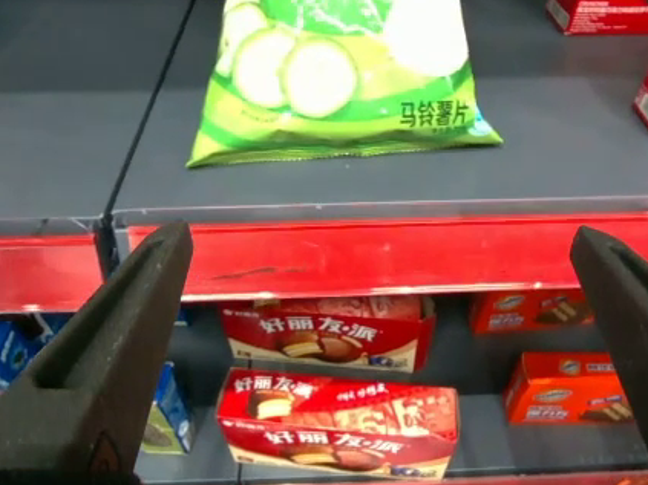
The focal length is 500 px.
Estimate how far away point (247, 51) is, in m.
0.26
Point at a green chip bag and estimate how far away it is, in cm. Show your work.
Location: (337, 63)
Endpoints: (215, 72), (468, 57)
Apparent span = sqrt((468 - 215)**2 + (72 - 57)**2) = 253 px
True span ~ 13.2 cm
Distance = focal length * true span / apparent span = 500 * 13.2 / 253 = 26.1 cm
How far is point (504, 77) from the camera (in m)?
0.35
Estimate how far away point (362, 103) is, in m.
0.26
